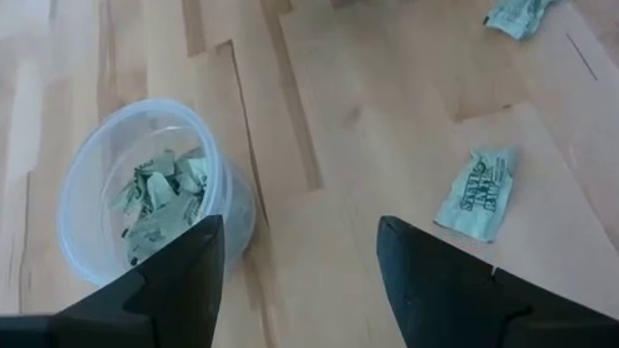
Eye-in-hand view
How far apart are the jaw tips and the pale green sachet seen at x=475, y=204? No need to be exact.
156mm
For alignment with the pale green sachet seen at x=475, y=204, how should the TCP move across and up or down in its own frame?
106mm to the right; 43mm down
